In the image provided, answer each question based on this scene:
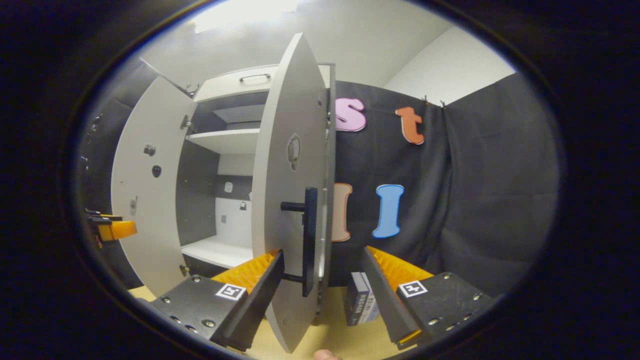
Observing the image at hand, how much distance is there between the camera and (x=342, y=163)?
0.774 m

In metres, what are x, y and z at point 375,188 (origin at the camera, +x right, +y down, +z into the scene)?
(0.278, 0.028, 0.765)

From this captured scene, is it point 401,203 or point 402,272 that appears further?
point 401,203

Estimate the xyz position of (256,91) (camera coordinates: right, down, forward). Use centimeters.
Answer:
(-21.9, -36.1, 42.7)

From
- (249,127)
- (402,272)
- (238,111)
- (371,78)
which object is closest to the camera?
(402,272)

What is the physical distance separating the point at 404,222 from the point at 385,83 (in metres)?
2.165

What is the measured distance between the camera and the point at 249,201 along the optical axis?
0.680 metres

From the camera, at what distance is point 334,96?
42.5 cm

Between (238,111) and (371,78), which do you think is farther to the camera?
(371,78)

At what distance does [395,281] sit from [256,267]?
10.7 cm

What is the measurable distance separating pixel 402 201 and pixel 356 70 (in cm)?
196.7

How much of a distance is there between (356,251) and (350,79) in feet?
7.630

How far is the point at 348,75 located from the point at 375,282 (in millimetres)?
2402

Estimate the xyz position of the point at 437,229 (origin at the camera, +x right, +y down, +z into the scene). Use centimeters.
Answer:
(68.4, 30.0, 70.8)

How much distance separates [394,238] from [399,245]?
0.233ft

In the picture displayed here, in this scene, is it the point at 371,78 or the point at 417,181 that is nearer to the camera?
the point at 417,181

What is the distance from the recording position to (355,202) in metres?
0.774

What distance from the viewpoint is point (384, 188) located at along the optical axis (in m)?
0.761

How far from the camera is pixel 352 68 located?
1524 mm

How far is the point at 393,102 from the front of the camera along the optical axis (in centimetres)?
75.8

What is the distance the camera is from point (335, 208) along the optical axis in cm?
77.2

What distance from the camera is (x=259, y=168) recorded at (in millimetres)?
150

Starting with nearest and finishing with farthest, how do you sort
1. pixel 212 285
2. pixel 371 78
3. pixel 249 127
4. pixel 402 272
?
1. pixel 212 285
2. pixel 402 272
3. pixel 249 127
4. pixel 371 78
